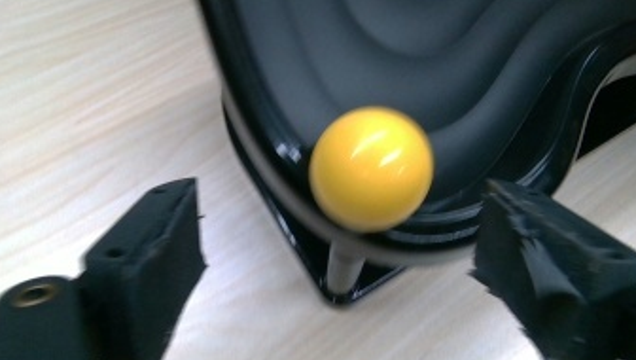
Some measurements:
Operator: Give me the depth of pixel (x=635, y=129). [centimetres]
Robot: 28.1 cm or so.
Operator: Give me the depth of pixel (x=582, y=357). [centimetres]
Robot: 7.1 cm or so.
Operator: Give me the depth of pixel (x=101, y=154). [centimetres]
Robot: 26.5 cm or so.
Operator: Give me the depth of pixel (x=557, y=336). [centimetres]
Robot: 7.3 cm or so.
